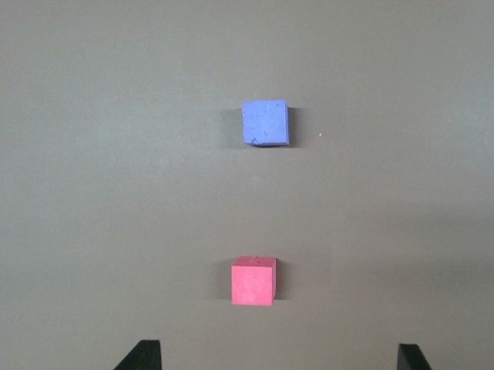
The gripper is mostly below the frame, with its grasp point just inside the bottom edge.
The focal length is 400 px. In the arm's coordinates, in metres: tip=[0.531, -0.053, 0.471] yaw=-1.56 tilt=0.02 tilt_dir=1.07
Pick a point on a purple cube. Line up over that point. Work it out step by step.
Purple cube: pixel (264, 117)
Spot straight below the gripper: (305, 231)
Offset right in the image ≈ -0.052 m
Offset up in the image ≈ 0.170 m
Image right, in the arm's axes = (cos(yaw), sin(yaw)) = (cos(-1.56), sin(-1.56)) = (0.011, -1.000)
Image up, in the arm's axes = (-sin(yaw), cos(yaw)) = (1.000, 0.011)
Move = offset right × image right + offset up × image up = -0.052 × (0.011, -1.000) + 0.170 × (1.000, 0.011) = (0.169, 0.054) m
Target = tip + move = (0.531, -0.053) + (0.169, 0.054) = (0.700, 0.001) m
Length of the move = √(0.169² + 0.054²) = 0.177 m
Lined up before the move (within 0.02 m)? 0.177 ≥ 0.02, so no
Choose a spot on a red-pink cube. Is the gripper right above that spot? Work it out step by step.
Red-pink cube: pixel (254, 273)
Spot straight below the gripper: (305, 231)
Offset right in the image ≈ -0.075 m
Offset up in the image ≈ -0.054 m
Image right, in the arm's axes = (cos(yaw), sin(yaw)) = (cos(-1.56), sin(-1.56)) = (0.011, -1.000)
Image up, in the arm's axes = (-sin(yaw), cos(yaw)) = (1.000, 0.011)
Move = offset right × image right + offset up × image up = -0.075 × (0.011, -1.000) + (-0.054) × (1.000, 0.011) = (-0.055, 0.074) m
Target = tip + move = (0.531, -0.053) + (-0.055, 0.074) = (0.476, 0.021) m
Length of the move = √((-0.055)² + 0.074²) = 0.092 m
Lined up (within 0.02 m)? 0.092 ≥ 0.02, so no
